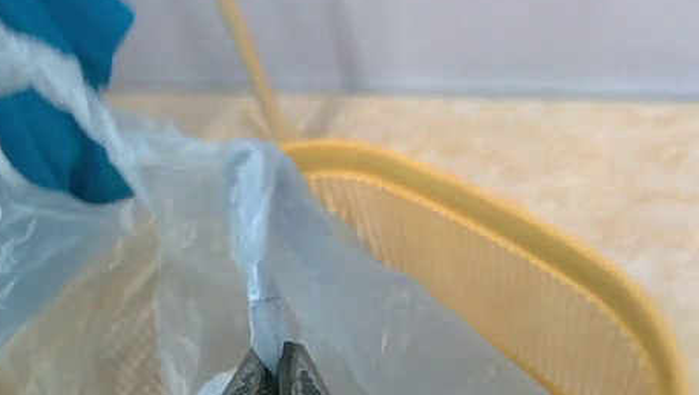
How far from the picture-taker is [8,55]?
29.3cm

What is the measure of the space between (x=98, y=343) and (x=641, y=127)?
1.949 ft

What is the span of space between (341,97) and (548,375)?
627 millimetres

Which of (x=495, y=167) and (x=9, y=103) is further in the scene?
(x=495, y=167)

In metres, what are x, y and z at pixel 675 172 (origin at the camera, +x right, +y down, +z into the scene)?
(0.305, -0.022, 0.652)

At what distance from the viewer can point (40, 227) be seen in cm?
28.9

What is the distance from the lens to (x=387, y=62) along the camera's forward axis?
2.808 ft

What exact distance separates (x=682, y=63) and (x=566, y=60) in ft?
0.372

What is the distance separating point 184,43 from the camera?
0.952m

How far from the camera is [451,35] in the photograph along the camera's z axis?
0.796 meters

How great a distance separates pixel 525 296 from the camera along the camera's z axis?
287 millimetres

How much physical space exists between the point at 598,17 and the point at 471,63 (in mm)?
148

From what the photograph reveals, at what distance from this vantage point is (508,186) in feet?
2.270

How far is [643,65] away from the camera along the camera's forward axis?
0.738 m

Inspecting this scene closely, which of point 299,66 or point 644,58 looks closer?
point 644,58

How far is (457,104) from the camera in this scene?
2.634 ft

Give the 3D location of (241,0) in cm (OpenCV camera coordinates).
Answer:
(-14.0, -25.1, 86.9)

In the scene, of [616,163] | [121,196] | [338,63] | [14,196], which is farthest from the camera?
[338,63]

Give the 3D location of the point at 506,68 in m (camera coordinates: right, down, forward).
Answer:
(0.179, -0.147, 0.799)

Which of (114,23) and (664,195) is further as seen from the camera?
(114,23)

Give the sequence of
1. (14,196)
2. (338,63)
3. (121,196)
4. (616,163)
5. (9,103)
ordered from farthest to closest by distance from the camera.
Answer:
(338,63), (121,196), (616,163), (9,103), (14,196)

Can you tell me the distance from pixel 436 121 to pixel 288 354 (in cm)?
68.2

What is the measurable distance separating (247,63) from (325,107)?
0.189 metres
